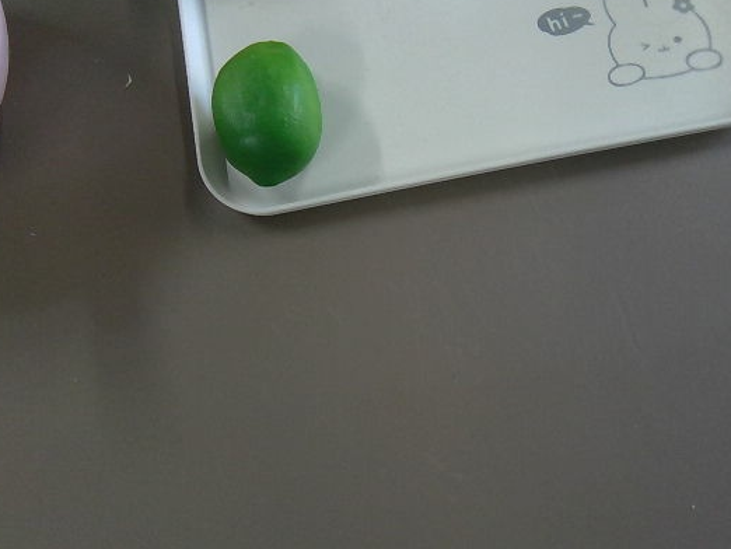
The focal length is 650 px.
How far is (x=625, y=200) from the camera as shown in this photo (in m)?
0.327

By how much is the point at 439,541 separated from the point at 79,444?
0.596 feet

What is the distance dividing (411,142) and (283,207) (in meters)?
0.075

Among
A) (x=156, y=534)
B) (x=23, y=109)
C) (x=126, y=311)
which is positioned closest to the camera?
(x=156, y=534)

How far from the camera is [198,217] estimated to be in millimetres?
345

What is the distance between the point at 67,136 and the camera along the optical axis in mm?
361

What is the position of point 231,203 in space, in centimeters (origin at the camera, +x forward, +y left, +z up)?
(33.3, 6.8, 3.6)

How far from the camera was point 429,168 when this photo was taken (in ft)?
1.106

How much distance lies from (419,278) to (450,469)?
94 mm

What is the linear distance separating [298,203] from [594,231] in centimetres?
15.0

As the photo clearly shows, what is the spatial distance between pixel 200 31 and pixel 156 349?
0.581 feet

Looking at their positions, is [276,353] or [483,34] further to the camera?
[483,34]

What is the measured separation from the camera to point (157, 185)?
0.351m

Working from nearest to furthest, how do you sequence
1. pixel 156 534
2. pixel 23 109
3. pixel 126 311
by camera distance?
pixel 156 534 < pixel 126 311 < pixel 23 109

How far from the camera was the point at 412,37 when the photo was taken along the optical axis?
1.164ft

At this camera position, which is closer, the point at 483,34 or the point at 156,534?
the point at 156,534

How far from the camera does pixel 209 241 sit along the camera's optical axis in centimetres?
34.2

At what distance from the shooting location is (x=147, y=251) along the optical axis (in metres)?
0.344

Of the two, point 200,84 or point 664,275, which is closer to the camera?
point 664,275

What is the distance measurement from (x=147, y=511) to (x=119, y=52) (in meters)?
0.247

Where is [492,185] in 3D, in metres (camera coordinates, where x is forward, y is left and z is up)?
(0.335, -0.065, 0.046)

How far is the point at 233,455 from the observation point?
31.8 cm

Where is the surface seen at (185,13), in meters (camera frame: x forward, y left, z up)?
(0.363, 0.099, 0.145)
